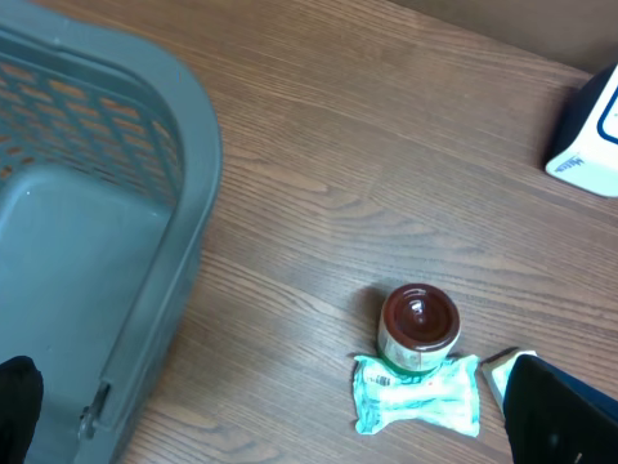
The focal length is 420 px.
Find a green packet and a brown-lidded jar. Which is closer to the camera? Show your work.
Green packet: pixel (434, 397), depth ≈ 40.9 cm
Brown-lidded jar: pixel (420, 313), depth ≈ 36.8 cm
Depths: 36.8 < 40.9
Closer: brown-lidded jar
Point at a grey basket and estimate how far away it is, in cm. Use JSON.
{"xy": [34, 146], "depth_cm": 41.0}
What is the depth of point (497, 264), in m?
0.460
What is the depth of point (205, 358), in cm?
44.7
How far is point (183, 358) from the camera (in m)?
0.447
